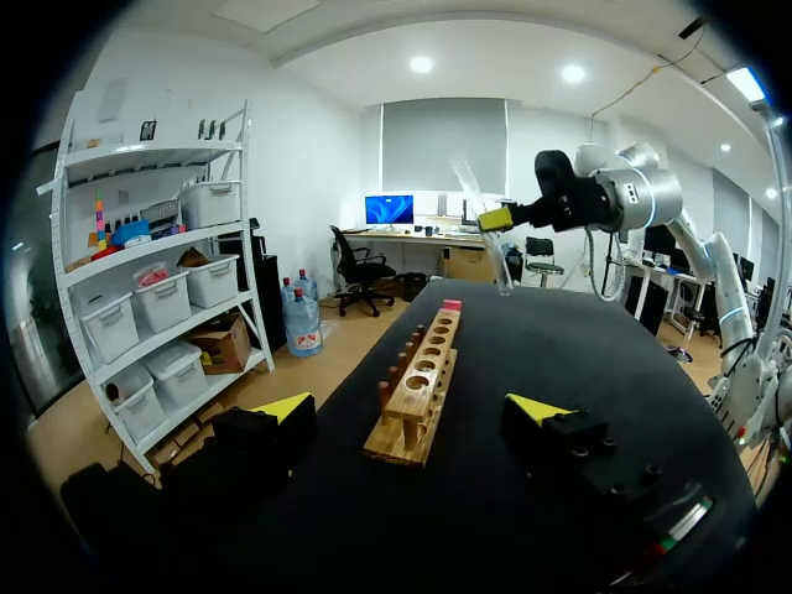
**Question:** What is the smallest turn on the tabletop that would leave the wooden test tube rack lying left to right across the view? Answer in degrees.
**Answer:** Around 66°

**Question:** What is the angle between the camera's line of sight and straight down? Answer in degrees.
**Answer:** Around 71°

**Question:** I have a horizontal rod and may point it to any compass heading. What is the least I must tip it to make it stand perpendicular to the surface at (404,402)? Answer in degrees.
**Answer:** Around 88°

